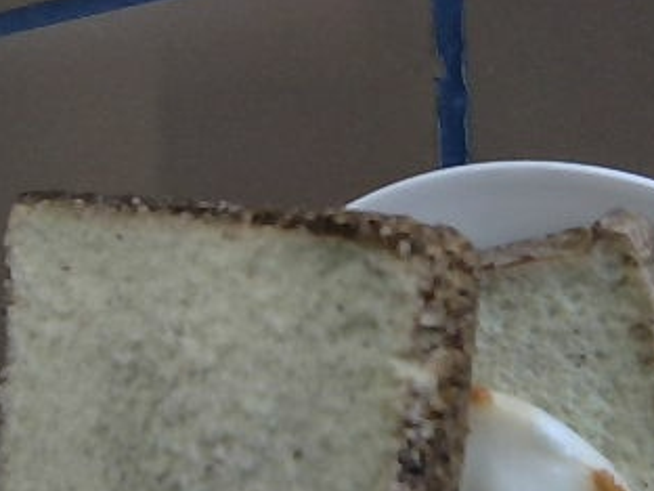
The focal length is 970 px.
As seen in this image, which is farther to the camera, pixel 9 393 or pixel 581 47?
pixel 581 47

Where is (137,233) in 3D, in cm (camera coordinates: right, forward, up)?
(-3.0, 15.2, 0.2)

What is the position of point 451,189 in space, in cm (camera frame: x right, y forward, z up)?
(3.1, 24.1, 1.4)

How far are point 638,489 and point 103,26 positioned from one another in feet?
0.779

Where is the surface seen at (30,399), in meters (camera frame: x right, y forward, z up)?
(-0.050, 0.164, -0.026)

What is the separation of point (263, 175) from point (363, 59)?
0.050m

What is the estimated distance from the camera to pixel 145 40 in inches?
13.23

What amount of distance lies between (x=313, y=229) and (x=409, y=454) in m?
0.033

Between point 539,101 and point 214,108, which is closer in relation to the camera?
point 539,101

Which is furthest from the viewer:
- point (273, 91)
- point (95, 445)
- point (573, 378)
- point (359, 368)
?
point (273, 91)

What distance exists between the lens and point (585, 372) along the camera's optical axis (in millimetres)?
215

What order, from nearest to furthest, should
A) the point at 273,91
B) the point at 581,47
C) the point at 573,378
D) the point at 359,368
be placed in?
the point at 359,368
the point at 573,378
the point at 581,47
the point at 273,91

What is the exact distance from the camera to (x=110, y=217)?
0.509 feet

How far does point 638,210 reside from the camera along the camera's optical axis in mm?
220

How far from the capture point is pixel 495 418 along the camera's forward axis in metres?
0.221

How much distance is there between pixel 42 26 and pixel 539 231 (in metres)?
0.220

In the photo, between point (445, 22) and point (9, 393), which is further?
point (445, 22)

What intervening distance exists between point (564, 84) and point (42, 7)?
20.6 centimetres

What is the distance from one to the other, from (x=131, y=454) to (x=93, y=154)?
0.211 m

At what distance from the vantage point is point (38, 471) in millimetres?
163

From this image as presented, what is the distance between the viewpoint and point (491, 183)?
23.6 cm

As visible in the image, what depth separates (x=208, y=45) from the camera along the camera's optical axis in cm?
32.2

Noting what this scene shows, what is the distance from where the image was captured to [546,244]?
0.223 metres
